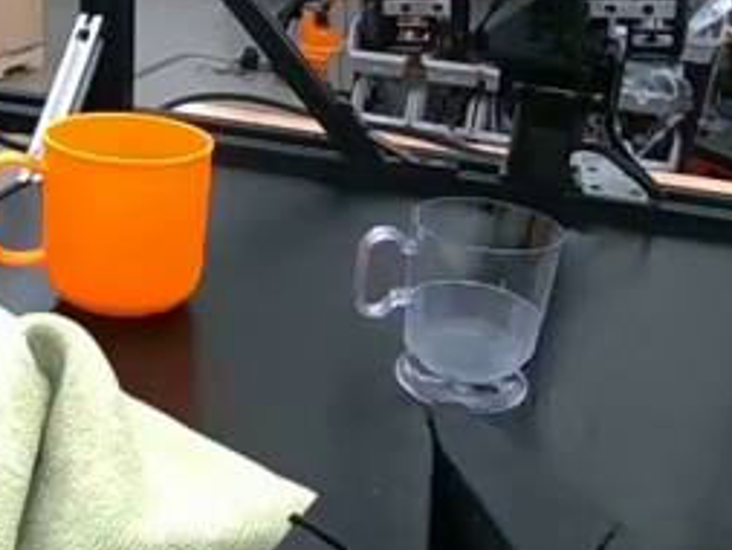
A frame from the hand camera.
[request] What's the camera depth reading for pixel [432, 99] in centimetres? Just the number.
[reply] 233.4
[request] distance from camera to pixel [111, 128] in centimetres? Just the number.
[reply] 50.9
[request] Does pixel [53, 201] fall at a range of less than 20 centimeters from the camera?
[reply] No.
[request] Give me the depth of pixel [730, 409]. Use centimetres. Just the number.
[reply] 48.5
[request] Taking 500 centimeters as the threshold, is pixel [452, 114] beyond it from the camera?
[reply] No.
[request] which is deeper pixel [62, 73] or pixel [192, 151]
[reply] pixel [62, 73]
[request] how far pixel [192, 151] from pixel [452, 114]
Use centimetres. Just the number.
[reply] 188.3
